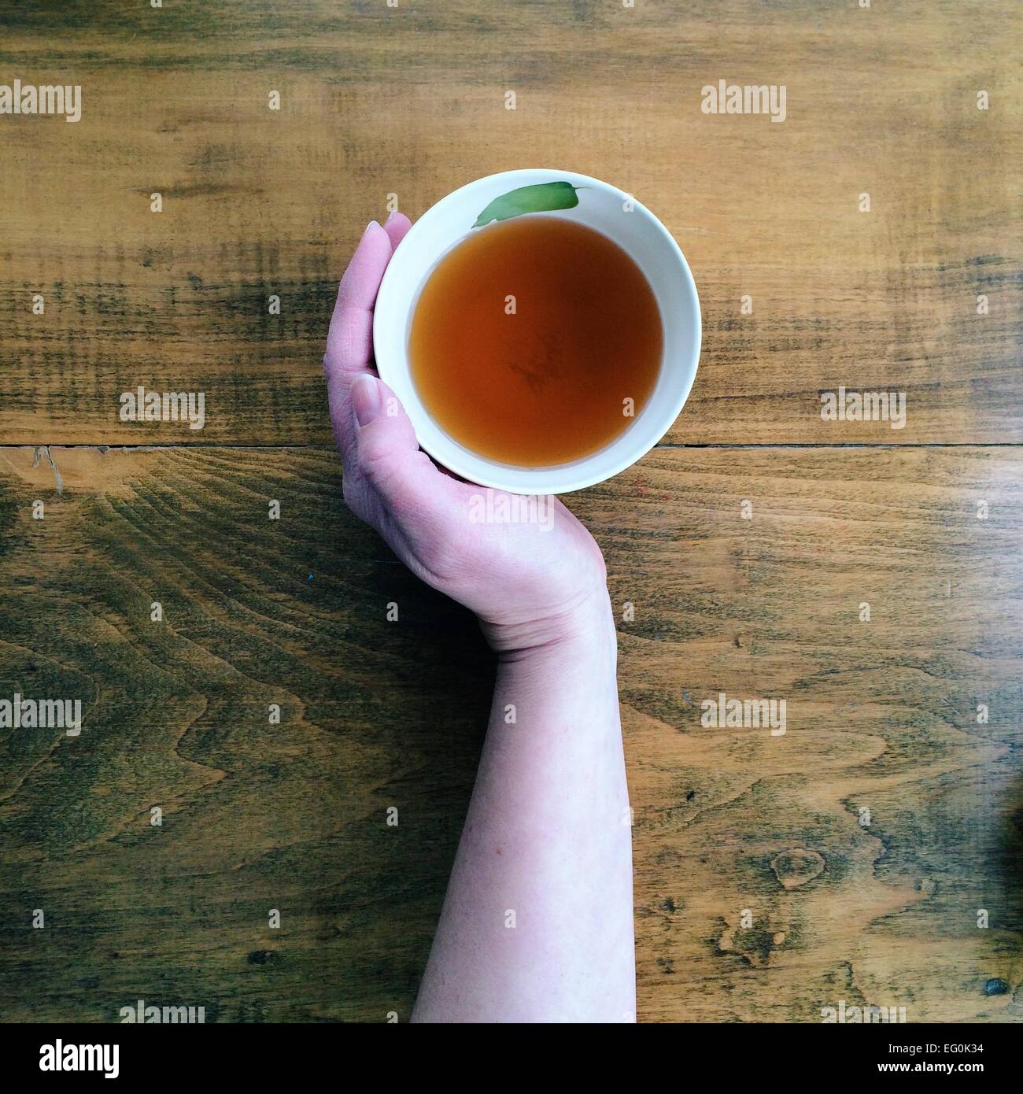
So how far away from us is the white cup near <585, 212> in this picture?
44.3 cm
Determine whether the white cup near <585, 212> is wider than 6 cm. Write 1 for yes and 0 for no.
1
